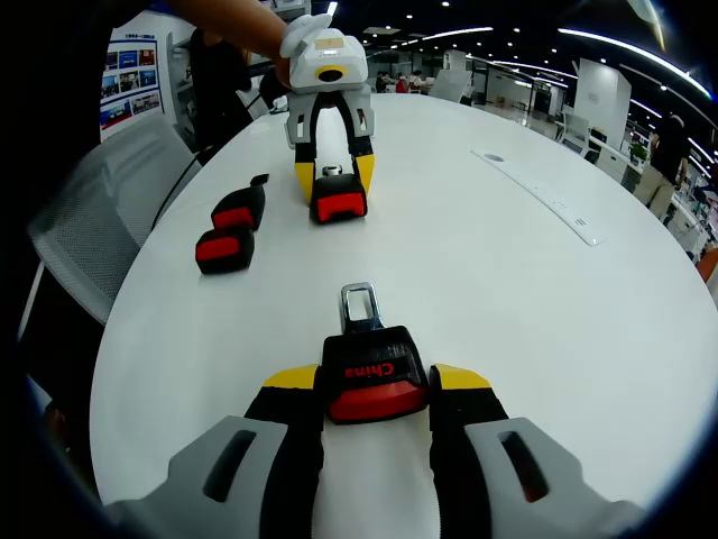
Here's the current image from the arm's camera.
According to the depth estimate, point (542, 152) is 467 mm from the camera.
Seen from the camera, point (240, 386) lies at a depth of 116 mm.
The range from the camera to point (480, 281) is 171 mm.
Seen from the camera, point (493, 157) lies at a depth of 373 mm.
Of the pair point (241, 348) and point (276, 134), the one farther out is point (276, 134).
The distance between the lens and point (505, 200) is 265 mm.
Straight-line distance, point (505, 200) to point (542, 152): 429 mm.
